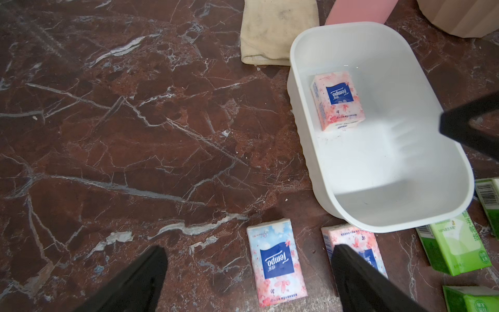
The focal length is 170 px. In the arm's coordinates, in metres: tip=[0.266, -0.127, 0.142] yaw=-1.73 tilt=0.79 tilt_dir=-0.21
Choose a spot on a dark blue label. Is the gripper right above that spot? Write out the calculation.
Dark blue label: pixel (276, 257)
Going straight down, the gripper lands at: (242, 233)
Gap right in the image ≈ 0.036 m
Gap up in the image ≈ -0.021 m
Image right, in the arm's axes = (cos(yaw), sin(yaw)) = (cos(-1.73), sin(-1.73)) = (-0.159, -0.987)
Image up, in the arm's axes = (-sin(yaw), cos(yaw)) = (0.987, -0.159)
Move = gap right · image right + gap up · image up = 0.036 · (-0.159, -0.987) + (-0.021) · (0.987, -0.159) = (-0.026, -0.032) m
Target = tip + move = (0.266, -0.127) + (-0.026, -0.032) = (0.240, -0.159) m
Length of the move = √((-0.026)² + (-0.032)²) = 0.041 m
Lined up (within 0.02 m)? 0.041 ≥ 0.02, so no
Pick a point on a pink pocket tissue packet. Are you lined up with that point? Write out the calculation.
Pink pocket tissue packet: pixel (335, 94)
Going straight down, the gripper lands at: (242, 233)
Gap right in the image ≈ 0.128 m
Gap up in the image ≈ 0.168 m
Image right, in the arm's axes = (cos(yaw), sin(yaw)) = (cos(-1.73), sin(-1.73)) = (-0.159, -0.987)
Image up, in the arm's axes = (-sin(yaw), cos(yaw)) = (0.987, -0.159)
Move = gap right · image right + gap up · image up = 0.128 · (-0.159, -0.987) + 0.168 · (0.987, -0.159) = (0.145, -0.153) m
Target = tip + move = (0.266, -0.127) + (0.145, -0.153) = (0.411, -0.280) m
Length of the move = √(0.145² + (-0.153)²) = 0.211 m
Lined up (within 0.02 m)? 0.211 ≥ 0.02, so no
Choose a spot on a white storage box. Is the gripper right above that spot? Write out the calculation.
White storage box: pixel (392, 174)
Going straight down, the gripper lands at: (242, 233)
Gap right in the image ≈ 0.212 m
Gap up in the image ≈ 0.070 m
Image right, in the arm's axes = (cos(yaw), sin(yaw)) = (cos(-1.73), sin(-1.73)) = (-0.159, -0.987)
Image up, in the arm's axes = (-sin(yaw), cos(yaw)) = (0.987, -0.159)
Move = gap right · image right + gap up · image up = 0.212 · (-0.159, -0.987) + 0.070 · (0.987, -0.159) = (0.035, -0.220) m
Target = tip + move = (0.266, -0.127) + (0.035, -0.220) = (0.301, -0.347) m
Length of the move = √(0.035² + (-0.220)²) = 0.223 m
Lined up (within 0.02 m)? 0.223 ≥ 0.02, so no
